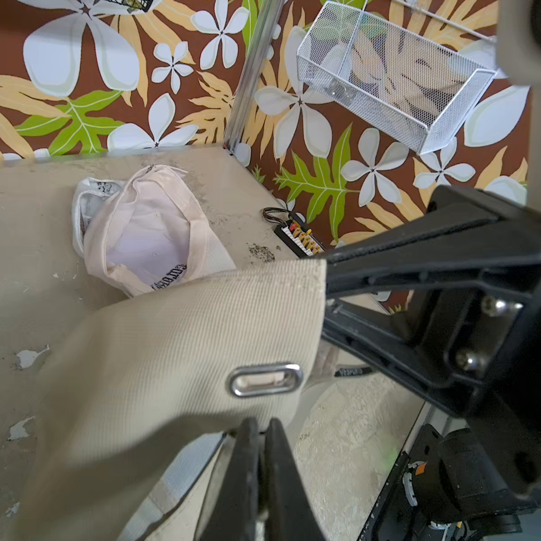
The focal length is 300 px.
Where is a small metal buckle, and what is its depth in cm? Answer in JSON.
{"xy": [259, 380], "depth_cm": 9.8}
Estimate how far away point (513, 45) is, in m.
0.09
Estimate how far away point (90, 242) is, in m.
0.38
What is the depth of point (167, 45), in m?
0.59
